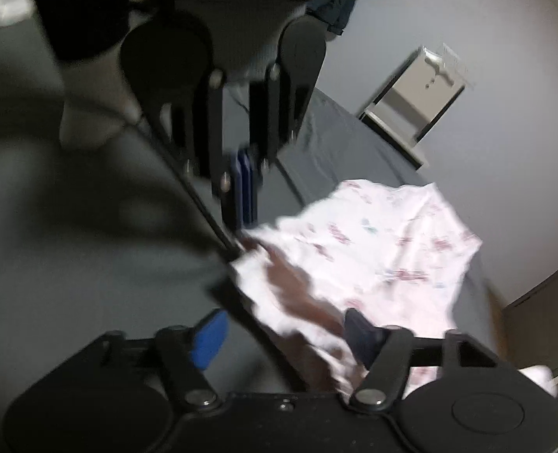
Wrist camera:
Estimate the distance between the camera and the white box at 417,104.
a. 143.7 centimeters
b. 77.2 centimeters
a.
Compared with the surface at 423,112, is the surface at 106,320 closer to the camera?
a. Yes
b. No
a.
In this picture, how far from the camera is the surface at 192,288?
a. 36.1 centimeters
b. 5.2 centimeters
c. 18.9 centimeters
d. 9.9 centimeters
c.
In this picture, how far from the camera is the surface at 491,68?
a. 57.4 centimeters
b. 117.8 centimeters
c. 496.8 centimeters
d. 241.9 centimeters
b.
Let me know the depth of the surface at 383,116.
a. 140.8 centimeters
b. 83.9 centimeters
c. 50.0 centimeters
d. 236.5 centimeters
a.
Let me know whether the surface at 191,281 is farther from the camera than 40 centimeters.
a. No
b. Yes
a.
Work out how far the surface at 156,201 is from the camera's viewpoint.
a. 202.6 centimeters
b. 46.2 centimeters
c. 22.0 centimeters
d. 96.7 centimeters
c.
